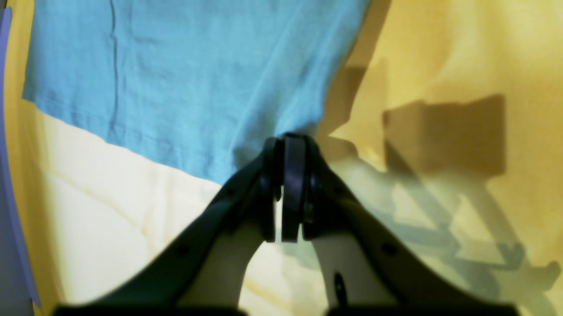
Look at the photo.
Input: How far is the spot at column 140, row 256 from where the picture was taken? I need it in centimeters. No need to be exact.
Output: 23 cm
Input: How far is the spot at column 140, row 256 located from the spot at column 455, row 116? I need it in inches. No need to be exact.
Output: 11 in
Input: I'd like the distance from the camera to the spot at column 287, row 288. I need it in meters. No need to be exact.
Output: 0.16 m
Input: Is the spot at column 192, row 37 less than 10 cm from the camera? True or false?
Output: false
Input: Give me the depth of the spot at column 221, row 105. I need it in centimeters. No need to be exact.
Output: 15 cm
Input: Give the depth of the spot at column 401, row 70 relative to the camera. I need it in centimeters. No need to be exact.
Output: 11 cm
